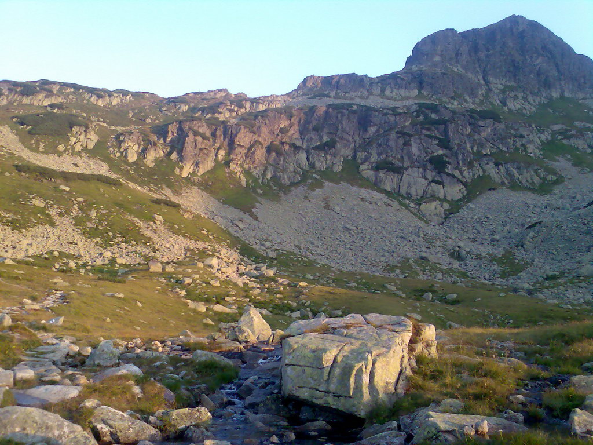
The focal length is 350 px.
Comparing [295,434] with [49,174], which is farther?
[49,174]

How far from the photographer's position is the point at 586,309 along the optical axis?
152 feet

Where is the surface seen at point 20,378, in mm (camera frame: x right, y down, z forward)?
(-10035, 5655, 12664)

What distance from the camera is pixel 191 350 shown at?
21094 millimetres

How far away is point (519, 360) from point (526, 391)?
4.39 meters

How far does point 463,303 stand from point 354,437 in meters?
46.8

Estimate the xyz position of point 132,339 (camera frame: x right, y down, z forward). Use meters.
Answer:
(-10.11, 7.25, 21.52)

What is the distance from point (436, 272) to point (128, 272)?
61.8 meters

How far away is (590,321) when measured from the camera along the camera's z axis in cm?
2197

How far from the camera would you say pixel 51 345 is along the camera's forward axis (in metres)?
17.3

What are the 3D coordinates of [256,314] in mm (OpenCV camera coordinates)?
(-3270, 7506, 28297)

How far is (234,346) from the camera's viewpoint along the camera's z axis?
23062 millimetres

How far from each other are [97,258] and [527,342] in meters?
51.2

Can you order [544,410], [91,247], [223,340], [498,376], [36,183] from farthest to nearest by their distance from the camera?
[36,183] → [91,247] → [223,340] → [498,376] → [544,410]

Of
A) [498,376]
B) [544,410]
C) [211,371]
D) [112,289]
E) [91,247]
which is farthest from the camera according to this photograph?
[91,247]

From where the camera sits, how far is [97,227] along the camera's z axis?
197 ft

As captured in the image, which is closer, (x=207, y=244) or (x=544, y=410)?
(x=544, y=410)

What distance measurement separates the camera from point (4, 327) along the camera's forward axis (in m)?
17.9

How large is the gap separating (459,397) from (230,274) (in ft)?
144

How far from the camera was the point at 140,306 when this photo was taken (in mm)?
30781

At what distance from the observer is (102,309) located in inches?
1061

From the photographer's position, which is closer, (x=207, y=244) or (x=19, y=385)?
(x=19, y=385)

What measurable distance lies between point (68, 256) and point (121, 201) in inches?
1161
